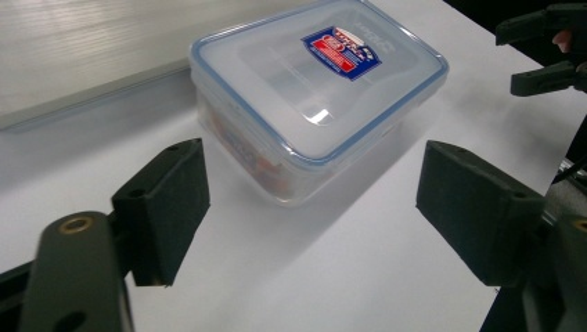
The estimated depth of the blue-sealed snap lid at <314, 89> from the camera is 0.196 metres.
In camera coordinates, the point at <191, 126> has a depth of 0.240 metres.
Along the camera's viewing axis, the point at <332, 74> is 0.208 metres out.
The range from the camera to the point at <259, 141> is 0.175 metres.
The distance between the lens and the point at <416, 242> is 0.233 metres.
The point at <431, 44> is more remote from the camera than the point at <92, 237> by 0.359 metres.
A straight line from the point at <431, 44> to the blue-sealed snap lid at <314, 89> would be 0.315 metres long.
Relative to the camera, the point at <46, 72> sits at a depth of 0.220 metres.
